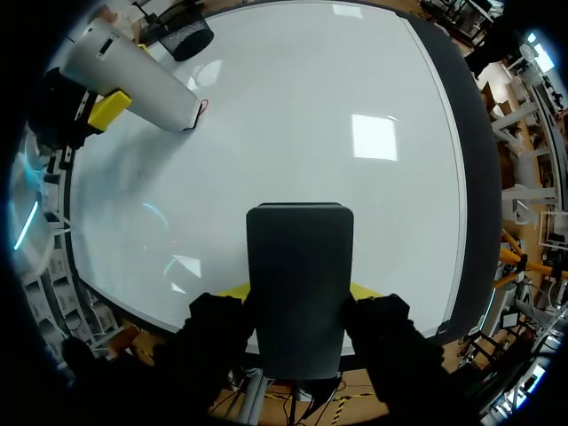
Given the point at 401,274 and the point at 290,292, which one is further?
the point at 401,274

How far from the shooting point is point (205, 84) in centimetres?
18.6

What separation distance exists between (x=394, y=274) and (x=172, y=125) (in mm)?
301

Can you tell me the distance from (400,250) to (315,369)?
0.149 m

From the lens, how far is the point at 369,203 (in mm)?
179

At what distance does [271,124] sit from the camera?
182 mm

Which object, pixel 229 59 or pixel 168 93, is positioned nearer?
pixel 168 93

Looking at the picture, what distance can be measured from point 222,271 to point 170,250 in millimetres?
78

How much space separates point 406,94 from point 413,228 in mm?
168

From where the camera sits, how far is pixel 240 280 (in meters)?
0.189

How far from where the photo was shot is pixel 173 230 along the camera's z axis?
0.634 ft

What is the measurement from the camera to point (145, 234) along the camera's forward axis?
7.76 inches

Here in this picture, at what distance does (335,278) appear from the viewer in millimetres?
82

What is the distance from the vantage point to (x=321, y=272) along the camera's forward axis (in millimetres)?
81

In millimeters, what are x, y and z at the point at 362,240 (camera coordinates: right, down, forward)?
(68, 27, 180)

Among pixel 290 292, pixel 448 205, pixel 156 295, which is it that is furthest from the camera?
pixel 156 295

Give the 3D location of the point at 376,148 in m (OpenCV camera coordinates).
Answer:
(0.085, -0.069, 0.176)

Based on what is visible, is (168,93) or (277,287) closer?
(277,287)

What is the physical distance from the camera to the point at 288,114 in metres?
0.181

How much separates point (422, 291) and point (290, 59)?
0.335 metres

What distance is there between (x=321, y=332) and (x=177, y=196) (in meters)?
0.208

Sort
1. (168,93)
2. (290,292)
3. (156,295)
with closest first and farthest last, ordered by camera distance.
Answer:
1. (290,292)
2. (168,93)
3. (156,295)

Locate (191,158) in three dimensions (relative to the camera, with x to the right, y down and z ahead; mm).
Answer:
(-124, -66, 189)
